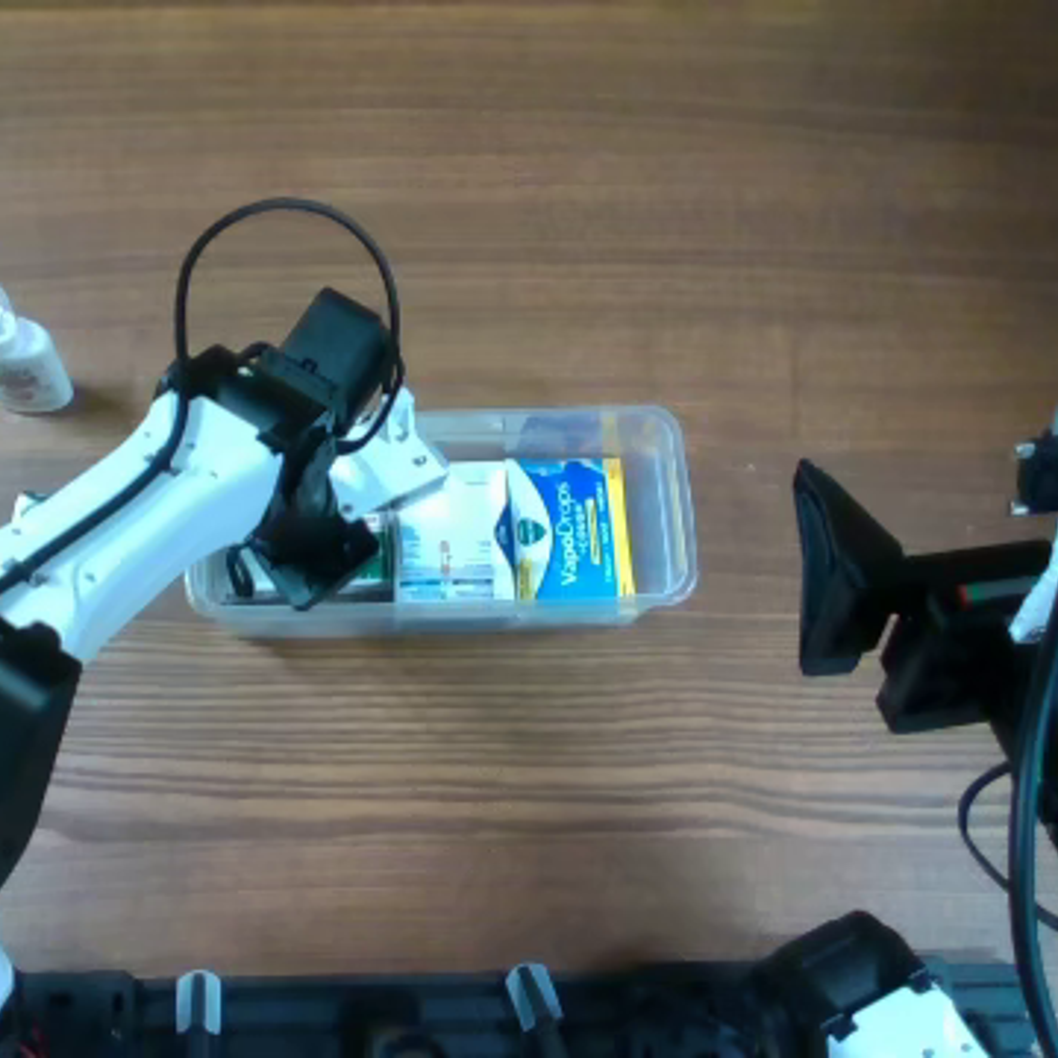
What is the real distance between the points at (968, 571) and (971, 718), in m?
0.066
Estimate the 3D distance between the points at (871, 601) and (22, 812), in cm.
30.3
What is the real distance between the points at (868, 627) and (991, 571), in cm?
4.3
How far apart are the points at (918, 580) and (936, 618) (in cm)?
1.5
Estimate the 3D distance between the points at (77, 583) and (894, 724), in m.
0.295
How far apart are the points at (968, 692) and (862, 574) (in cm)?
6.2
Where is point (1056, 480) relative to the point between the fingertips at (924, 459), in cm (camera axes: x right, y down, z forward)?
4.9, 0.8, -0.4
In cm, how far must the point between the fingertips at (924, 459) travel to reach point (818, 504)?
6.1
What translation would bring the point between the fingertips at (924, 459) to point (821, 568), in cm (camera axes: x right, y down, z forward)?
-4.7, 4.1, -2.0
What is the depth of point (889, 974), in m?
0.683
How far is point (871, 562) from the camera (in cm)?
44.0
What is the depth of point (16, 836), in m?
0.491
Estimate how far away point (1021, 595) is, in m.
0.430
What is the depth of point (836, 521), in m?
0.464
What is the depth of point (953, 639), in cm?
43.2
